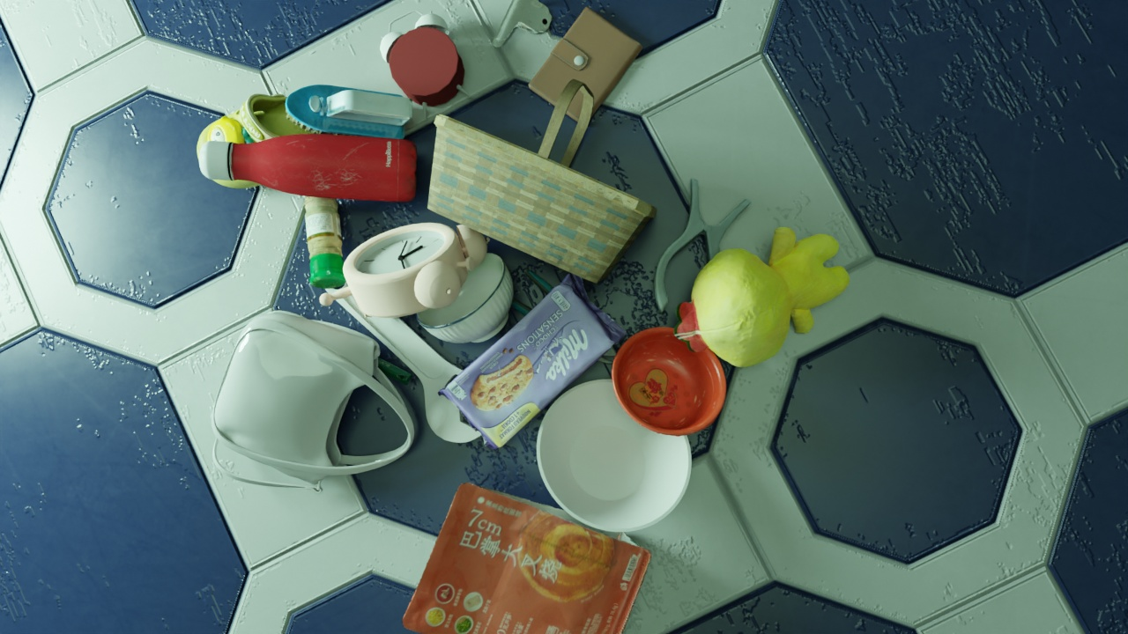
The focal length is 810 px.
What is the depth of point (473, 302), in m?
0.90
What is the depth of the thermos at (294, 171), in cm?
93.1
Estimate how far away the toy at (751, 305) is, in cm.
89.6
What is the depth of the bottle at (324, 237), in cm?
96.2
